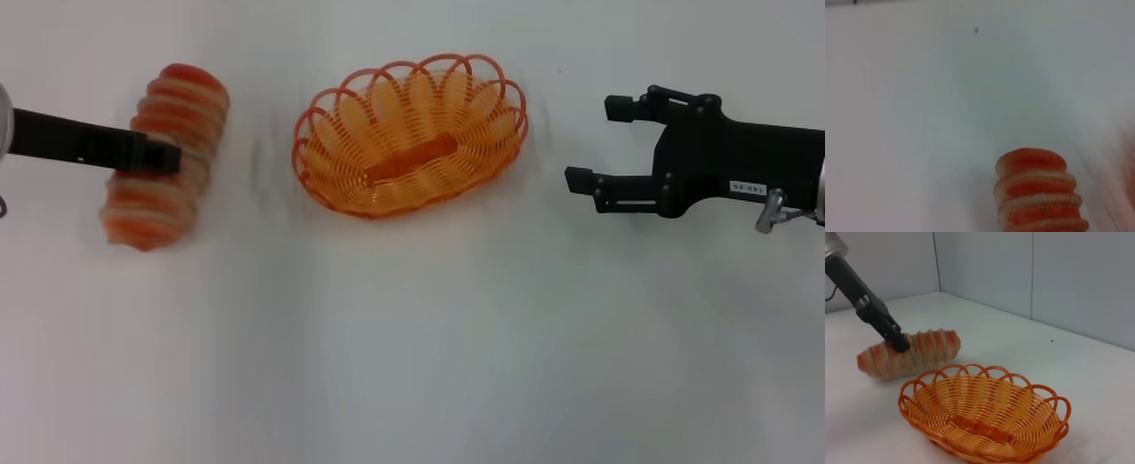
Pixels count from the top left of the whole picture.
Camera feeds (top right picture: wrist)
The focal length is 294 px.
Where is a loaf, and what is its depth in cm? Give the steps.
Location: (1038, 193)
Edge pixels: (993, 189), (1074, 189)
Apparent size = 1074 − 993 = 81 px
Physical size ≈ 5.7 cm
Distance from the camera = focal length × physical size ÷ apparent size = 294 × 5.7 ÷ 81 = 20.7 cm
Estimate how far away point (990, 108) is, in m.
0.27
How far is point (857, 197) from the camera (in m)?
0.21
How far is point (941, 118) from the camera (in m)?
0.25
